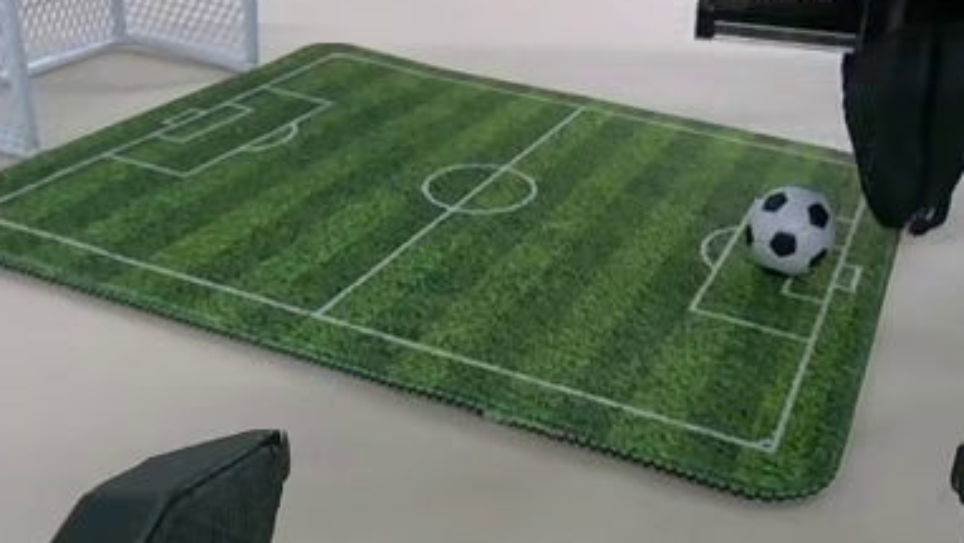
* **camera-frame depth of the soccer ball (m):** 0.243
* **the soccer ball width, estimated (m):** 0.021
